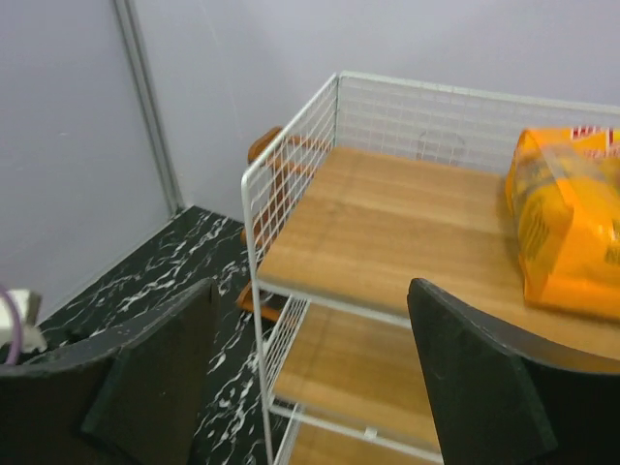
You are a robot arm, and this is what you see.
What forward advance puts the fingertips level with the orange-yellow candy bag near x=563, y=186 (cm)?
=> 8.0
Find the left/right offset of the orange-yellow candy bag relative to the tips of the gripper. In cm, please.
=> 14.6 right
